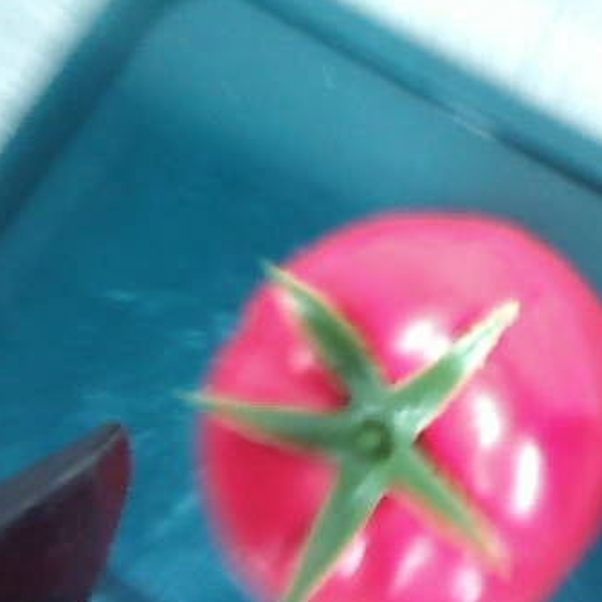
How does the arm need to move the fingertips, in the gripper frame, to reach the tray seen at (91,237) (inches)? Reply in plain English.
The gripper-frame move from the fingertips to the tray seen at (91,237) is 3.1 inches to the left, 0.1 inches up and 3.3 inches forward.
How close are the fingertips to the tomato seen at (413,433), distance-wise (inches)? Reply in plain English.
Distance from the fingertips to the tomato seen at (413,433): 0.1 inches.
